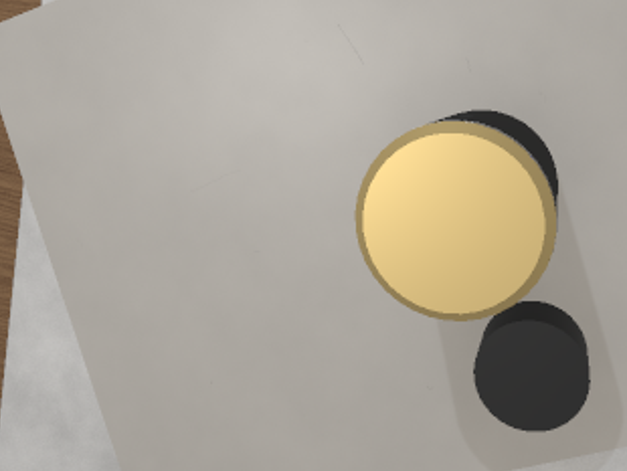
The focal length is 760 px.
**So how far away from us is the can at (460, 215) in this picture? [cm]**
Roughly 26.9cm.

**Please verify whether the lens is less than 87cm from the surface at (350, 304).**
Yes.

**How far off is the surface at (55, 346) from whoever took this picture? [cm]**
Roughly 47.1cm.

